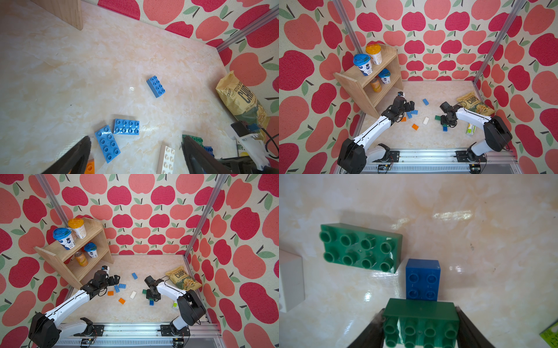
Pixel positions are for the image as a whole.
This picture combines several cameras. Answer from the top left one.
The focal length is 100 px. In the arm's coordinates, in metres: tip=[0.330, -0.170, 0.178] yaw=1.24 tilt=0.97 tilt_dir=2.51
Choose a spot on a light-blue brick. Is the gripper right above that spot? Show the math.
Light-blue brick: pixel (107, 143)
Going straight down, the gripper lands at: (111, 136)
Error right in the image ≈ -0.008 m
Error up in the image ≈ -0.013 m
Image right, in the arm's axes = (cos(yaw), sin(yaw)) = (cos(1.24), sin(1.24)) = (0.325, 0.946)
Image up, in the arm's axes = (-sin(yaw), cos(yaw)) = (-0.946, 0.325)
Move = error right * image right + error up * image up = -0.008 * (0.325, 0.946) + (-0.013) * (-0.946, 0.325) = (0.010, -0.012) m
Target = tip + move = (0.330, -0.170) + (0.010, -0.012) = (0.340, -0.182) m
Length of the move = sqrt(0.010^2 + (-0.012)^2) = 0.016 m
Lined up (within 0.02 m)? 0.016 < 0.02, so yes
